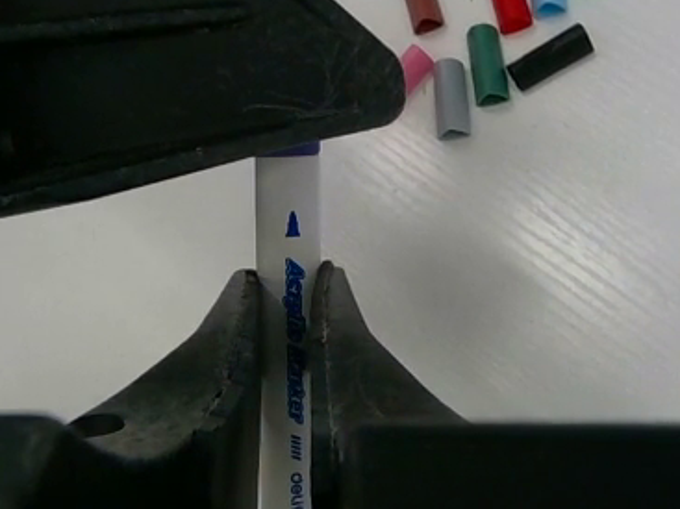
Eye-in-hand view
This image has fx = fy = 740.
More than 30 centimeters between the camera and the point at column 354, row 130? no
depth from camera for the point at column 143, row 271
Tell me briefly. I'd estimate 32.2 centimeters.
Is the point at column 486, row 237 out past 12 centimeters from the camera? yes
